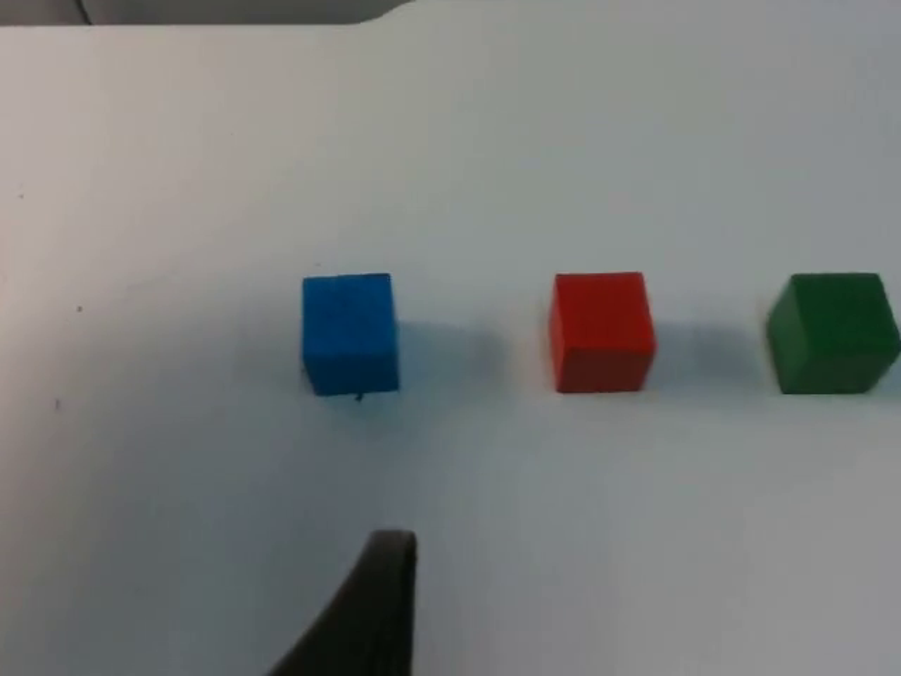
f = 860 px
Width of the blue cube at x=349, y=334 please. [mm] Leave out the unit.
50
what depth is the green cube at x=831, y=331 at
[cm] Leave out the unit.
44.6
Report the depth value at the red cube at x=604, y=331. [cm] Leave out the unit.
45.0
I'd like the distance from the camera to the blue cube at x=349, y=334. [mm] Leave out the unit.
452
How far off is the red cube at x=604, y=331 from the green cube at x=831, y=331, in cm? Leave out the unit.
11.5
